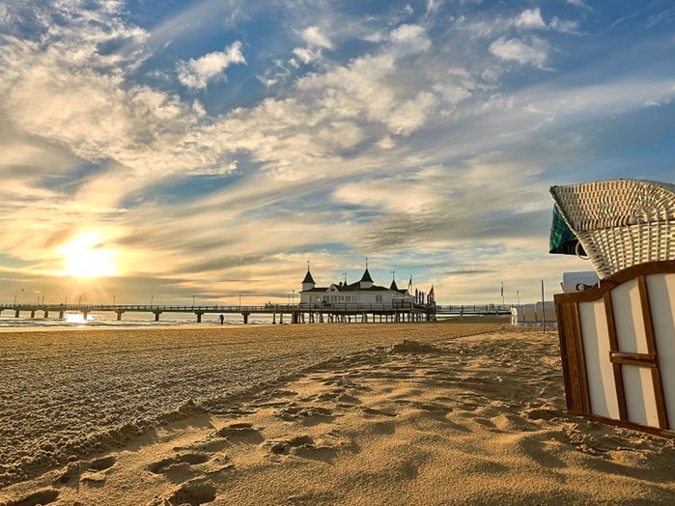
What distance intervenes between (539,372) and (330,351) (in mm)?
5725

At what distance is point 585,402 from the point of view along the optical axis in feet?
12.5

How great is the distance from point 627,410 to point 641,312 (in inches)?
31.8

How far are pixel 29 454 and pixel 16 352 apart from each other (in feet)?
31.8

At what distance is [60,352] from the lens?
10.8 m

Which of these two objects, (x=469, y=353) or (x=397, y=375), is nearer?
(x=397, y=375)

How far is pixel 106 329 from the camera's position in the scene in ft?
87.0

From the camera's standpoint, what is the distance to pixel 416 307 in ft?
194

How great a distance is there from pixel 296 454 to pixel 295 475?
0.37 metres

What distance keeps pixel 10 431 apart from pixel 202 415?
5.58 feet

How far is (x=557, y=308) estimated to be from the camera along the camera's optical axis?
4.13 metres

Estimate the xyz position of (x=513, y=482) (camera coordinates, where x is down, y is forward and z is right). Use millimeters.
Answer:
(1326, 2498, 1007)

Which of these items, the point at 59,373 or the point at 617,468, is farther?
the point at 59,373

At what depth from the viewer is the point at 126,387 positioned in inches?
233

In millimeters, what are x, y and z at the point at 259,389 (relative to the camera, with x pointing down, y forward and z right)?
(1842, 5588, -1061)

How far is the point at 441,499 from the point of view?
7.53ft

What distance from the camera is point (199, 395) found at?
17.3 feet

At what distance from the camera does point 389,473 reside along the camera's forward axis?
2639mm

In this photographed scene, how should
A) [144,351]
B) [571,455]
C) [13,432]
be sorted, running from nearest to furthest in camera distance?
1. [571,455]
2. [13,432]
3. [144,351]

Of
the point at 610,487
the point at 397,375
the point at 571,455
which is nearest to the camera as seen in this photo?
the point at 610,487

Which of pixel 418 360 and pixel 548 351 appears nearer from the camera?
pixel 418 360

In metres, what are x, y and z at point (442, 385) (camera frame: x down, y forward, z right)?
(1.70, 5.46, 1.33)

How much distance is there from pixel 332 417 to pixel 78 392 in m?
3.81
